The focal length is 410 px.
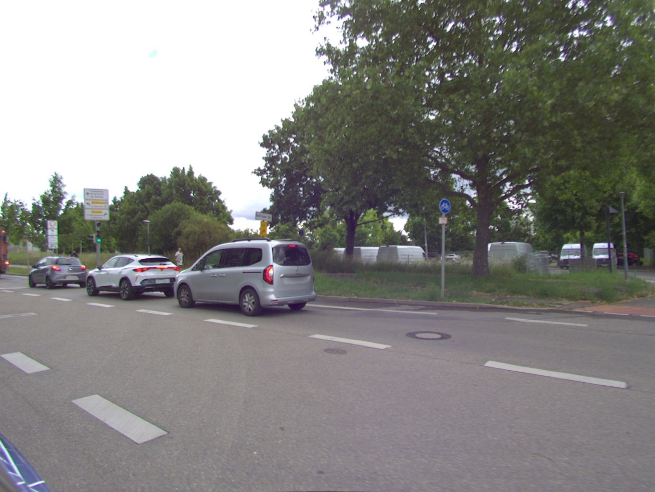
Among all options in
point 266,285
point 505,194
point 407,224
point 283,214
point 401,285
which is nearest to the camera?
point 266,285

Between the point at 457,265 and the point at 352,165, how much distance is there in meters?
11.4

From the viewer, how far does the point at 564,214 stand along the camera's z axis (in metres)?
26.0

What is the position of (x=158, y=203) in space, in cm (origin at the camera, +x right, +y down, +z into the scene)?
(-1644, -403, 3963)

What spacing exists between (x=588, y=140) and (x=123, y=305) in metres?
14.6

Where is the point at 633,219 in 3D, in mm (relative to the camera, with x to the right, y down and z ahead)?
(31962, -2631, 42671)

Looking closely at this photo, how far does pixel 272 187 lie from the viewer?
25601mm

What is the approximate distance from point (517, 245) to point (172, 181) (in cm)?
3170

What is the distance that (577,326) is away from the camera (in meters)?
8.20

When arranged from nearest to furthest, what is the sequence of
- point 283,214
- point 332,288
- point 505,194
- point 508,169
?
point 332,288, point 505,194, point 508,169, point 283,214

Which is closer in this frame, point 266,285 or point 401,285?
point 266,285

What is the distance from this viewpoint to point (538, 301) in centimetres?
1177

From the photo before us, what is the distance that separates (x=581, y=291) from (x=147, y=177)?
41414 mm

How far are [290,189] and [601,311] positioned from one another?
2032 centimetres

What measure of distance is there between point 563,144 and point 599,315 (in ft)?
16.6

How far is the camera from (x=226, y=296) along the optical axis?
10157 millimetres

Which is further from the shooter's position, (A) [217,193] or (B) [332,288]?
(A) [217,193]

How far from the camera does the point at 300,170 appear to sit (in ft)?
81.7

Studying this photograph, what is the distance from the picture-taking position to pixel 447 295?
1210 centimetres

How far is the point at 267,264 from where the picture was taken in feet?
31.3

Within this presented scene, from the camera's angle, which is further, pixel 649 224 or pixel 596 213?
pixel 649 224

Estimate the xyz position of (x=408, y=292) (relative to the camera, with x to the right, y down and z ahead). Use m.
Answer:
(2.58, 1.44, 12.94)

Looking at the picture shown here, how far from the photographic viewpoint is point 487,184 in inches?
691
